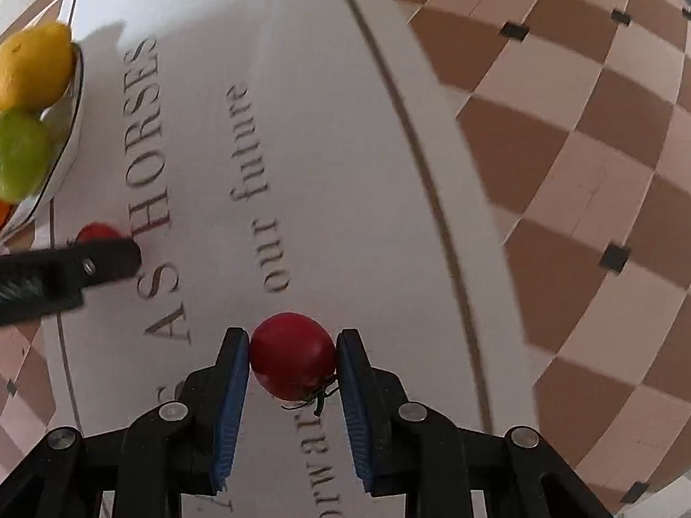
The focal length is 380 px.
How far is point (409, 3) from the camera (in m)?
0.166
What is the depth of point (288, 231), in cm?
16.7
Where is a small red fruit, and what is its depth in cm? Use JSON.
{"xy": [292, 353], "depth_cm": 11.1}
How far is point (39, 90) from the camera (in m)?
0.186
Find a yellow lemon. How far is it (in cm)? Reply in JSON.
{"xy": [33, 62], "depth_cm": 17.4}
